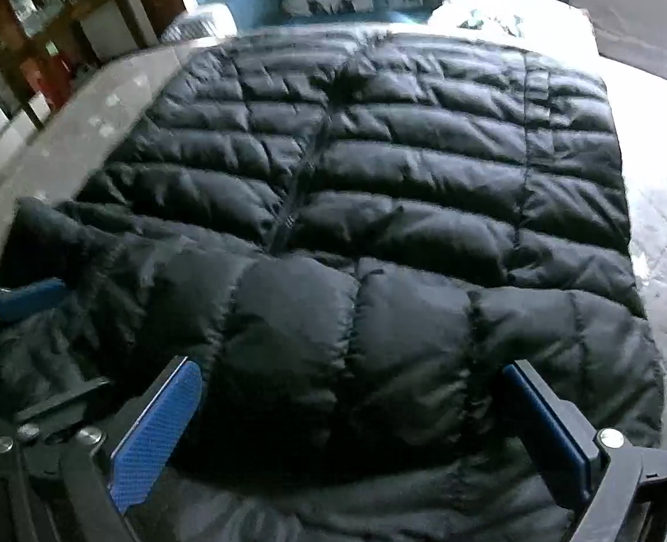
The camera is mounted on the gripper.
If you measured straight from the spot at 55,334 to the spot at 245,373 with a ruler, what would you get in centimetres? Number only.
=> 13.4
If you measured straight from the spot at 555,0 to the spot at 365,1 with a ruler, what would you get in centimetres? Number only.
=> 86.3
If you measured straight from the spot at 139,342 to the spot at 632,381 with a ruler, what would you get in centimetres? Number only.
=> 22.3
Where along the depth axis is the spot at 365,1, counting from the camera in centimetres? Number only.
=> 127.4
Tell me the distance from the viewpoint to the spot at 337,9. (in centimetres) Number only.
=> 132.7
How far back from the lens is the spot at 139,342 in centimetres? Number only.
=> 14.7
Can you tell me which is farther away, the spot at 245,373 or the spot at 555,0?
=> spot at 555,0
